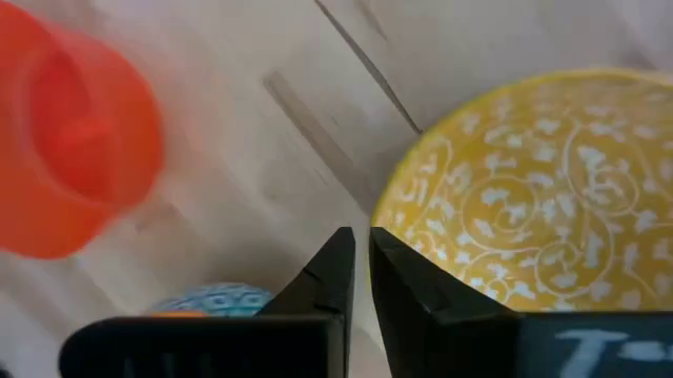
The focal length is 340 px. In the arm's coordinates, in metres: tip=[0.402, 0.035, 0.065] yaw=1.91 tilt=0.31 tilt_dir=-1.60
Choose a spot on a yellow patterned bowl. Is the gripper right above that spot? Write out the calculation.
Yellow patterned bowl: at (536, 200)
Going straight down, the gripper lands at: (389, 207)
Offset right in the picture: about 0.062 m
Offset up in the picture: about 0.005 m
Picture right, in the arm's axes = (cos(yaw), sin(yaw)) = (cos(1.91), sin(1.91)) = (-0.333, 0.943)
Picture up, in the arm's axes = (-sin(yaw), cos(yaw)) = (-0.943, -0.333)
Move = offset right * picture right + offset up * picture up = 0.062 * (-0.333, 0.943) + 0.005 * (-0.943, -0.333) = (-0.025, 0.057) m
Goal = tip + move = (0.402, 0.035) + (-0.025, 0.057) = (0.377, 0.092) m
Length of the move = sqrt((-0.025)^2 + 0.057^2) = 0.062 m
Lined up (within 0.02 m)? 0.062 >= 0.02, so no
